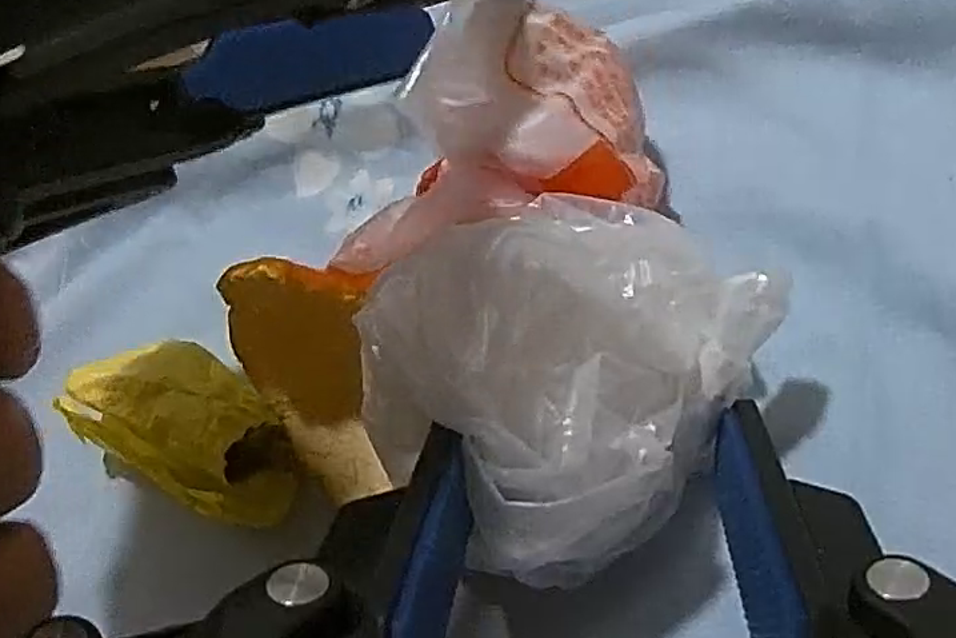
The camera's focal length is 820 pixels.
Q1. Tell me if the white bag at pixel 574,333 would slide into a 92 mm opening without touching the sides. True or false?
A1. true

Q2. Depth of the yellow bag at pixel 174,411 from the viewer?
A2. The yellow bag at pixel 174,411 sits about 0.16 m away.

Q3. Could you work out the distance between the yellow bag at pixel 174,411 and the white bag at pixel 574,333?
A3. Looks like 0.11 m.

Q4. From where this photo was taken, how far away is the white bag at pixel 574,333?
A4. I'd say 0.11 m.

